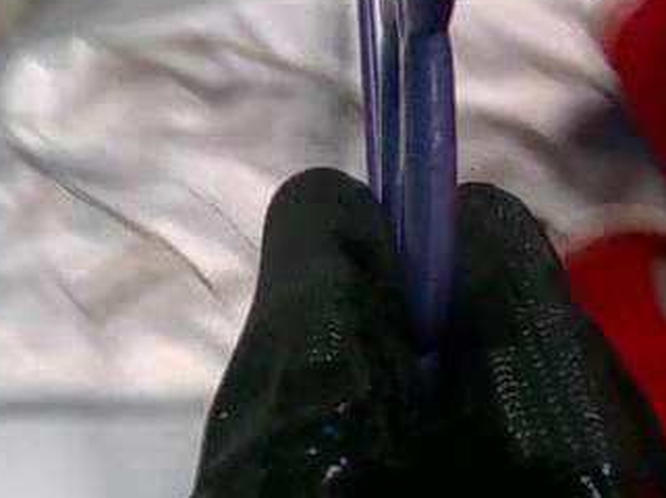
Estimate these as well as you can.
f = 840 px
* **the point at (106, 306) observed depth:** 9.5 inches
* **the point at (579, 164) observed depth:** 10.2 inches
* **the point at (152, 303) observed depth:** 9.5 inches
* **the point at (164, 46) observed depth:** 10.4 inches
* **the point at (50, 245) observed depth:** 9.8 inches
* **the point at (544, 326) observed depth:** 2.7 inches
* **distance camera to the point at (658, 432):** 2.6 inches
